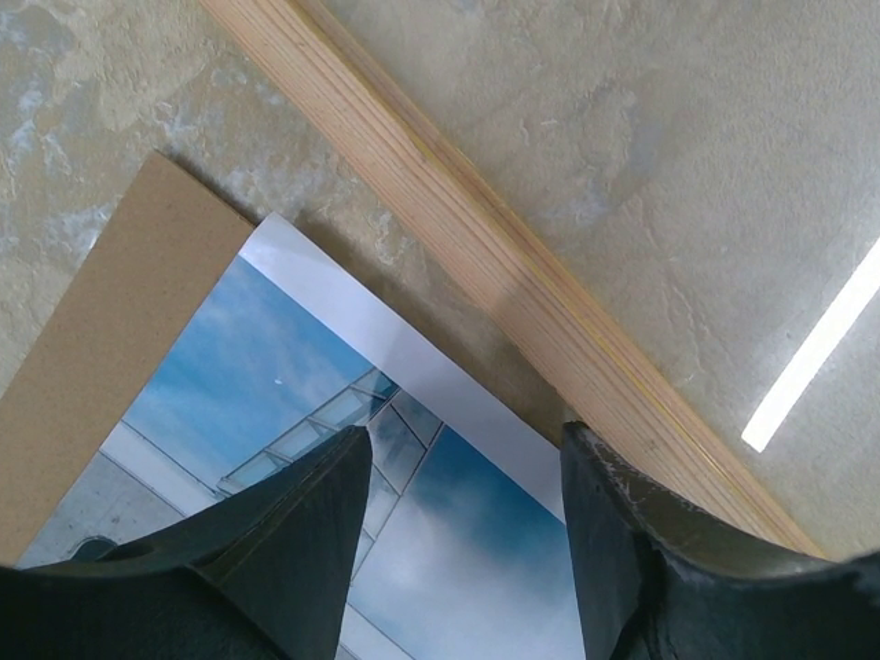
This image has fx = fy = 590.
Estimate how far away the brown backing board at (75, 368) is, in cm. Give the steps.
Actual size ≈ 3.3 cm
Endpoints: (34, 343), (130, 402)
Size in pixels = √((130 − 34)² + (402 − 343)²) = 113 px
Distance from the camera = focal length × actual size ÷ size in pixels = 590 × 3.3 ÷ 113 = 17.2 cm
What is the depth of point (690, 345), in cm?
15.0
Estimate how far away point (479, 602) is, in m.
0.164
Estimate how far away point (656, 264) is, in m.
0.148
